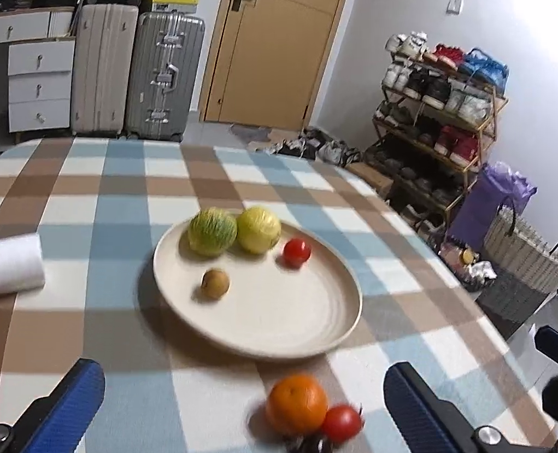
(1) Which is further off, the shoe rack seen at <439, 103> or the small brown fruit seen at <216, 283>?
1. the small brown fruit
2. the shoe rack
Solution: 2
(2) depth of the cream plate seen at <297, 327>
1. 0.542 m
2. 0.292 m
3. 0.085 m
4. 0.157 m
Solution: 2
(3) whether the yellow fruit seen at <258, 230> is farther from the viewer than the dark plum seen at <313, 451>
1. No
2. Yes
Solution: 2
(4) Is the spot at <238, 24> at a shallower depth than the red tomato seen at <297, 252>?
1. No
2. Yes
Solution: 1
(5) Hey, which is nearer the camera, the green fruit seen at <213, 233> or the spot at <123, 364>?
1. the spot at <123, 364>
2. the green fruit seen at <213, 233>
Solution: 1
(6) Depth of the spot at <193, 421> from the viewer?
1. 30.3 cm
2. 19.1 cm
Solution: 2
